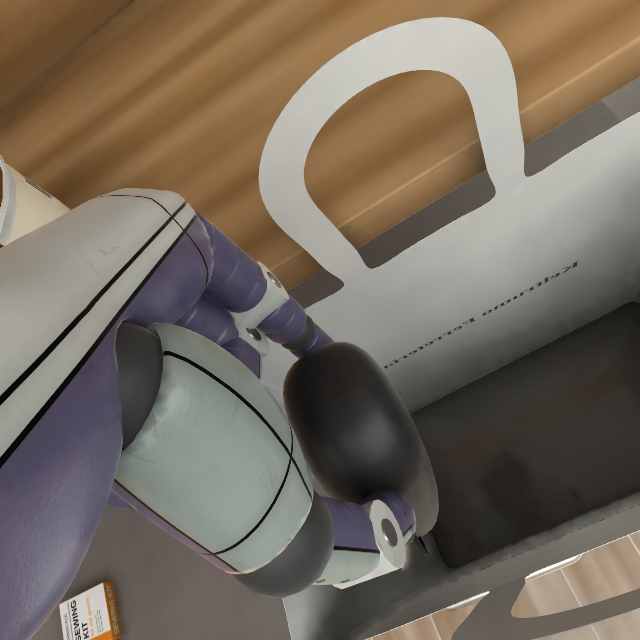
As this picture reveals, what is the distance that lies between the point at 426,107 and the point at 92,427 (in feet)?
0.716

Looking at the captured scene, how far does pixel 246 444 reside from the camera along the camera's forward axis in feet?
0.282

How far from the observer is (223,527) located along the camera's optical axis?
0.087 m

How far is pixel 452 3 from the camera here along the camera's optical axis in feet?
0.818

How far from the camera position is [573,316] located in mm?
449

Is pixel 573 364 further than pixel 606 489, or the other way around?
pixel 573 364

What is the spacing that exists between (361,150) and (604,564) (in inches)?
48.90

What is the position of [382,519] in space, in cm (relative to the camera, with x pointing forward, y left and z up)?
(13.1, -1.6, -5.0)

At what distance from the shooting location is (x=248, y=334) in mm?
163

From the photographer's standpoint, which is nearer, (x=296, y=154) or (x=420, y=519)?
(x=296, y=154)

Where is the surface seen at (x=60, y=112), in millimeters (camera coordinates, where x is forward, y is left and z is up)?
(360, 177, 142)

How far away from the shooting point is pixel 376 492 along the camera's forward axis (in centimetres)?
15.3

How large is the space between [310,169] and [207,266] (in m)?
0.154

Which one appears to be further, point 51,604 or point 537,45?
point 537,45

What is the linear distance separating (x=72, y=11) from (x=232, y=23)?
4.99 inches

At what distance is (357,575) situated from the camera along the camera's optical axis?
0.119 m

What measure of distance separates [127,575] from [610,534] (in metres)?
0.563

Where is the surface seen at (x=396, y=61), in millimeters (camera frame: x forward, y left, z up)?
(155, -22, 76)

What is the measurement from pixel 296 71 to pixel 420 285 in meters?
0.132

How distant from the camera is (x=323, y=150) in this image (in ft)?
0.840

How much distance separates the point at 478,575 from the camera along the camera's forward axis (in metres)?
0.284

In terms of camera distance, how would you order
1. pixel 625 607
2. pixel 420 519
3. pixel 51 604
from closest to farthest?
pixel 51 604 → pixel 625 607 → pixel 420 519

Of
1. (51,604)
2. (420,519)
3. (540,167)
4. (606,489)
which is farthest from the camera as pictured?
(540,167)
